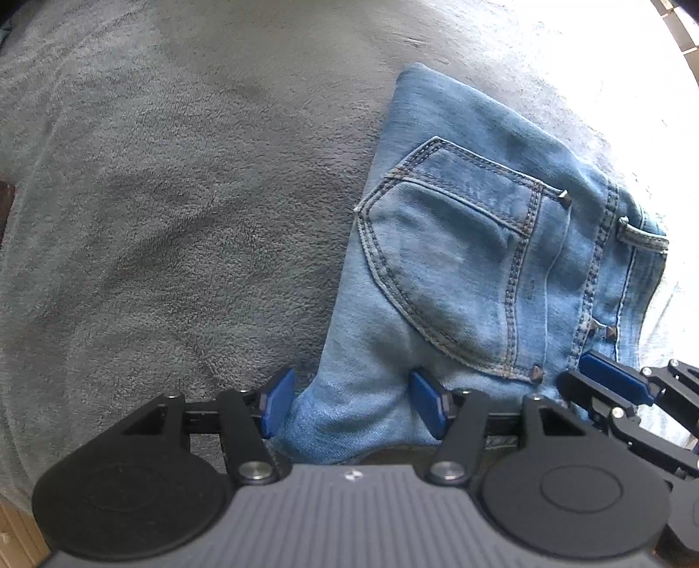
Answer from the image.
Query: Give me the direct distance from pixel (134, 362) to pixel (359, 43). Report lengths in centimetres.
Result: 23.5 cm
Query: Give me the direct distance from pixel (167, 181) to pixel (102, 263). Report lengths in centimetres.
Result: 5.9 cm
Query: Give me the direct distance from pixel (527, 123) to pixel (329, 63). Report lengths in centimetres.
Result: 12.5 cm
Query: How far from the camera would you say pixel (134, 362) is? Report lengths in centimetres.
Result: 15.7 cm
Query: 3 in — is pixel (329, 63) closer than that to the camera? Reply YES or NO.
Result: NO
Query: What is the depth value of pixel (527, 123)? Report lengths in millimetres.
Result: 158 mm
